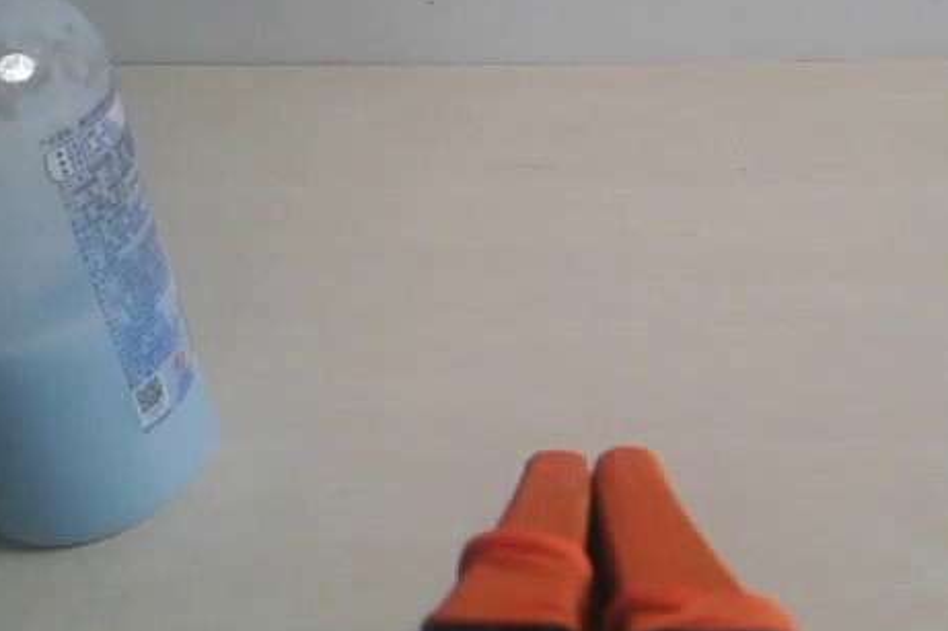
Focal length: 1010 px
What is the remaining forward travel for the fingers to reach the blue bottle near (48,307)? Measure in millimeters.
Looks like 187 millimeters.
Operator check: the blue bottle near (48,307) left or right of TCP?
Easy: left.
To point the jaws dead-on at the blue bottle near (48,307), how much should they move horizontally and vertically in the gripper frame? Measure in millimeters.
The gripper should go 161 millimeters left and 53 millimeters down.
